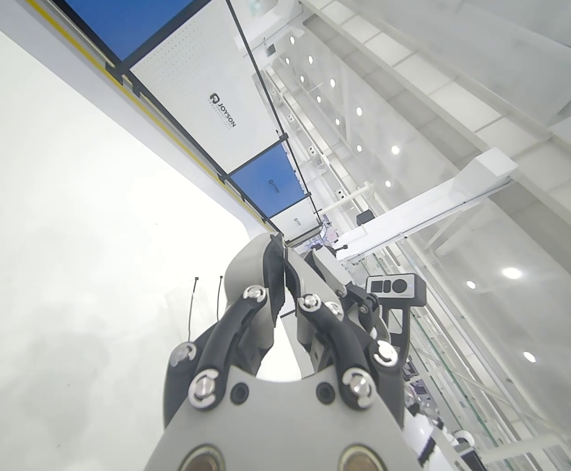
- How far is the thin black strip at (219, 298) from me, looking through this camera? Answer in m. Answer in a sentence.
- Looking through the camera, the thin black strip at (219, 298) is about 0.41 meters away.
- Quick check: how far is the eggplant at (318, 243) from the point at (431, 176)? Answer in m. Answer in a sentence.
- There isn't an eggplant in this view.
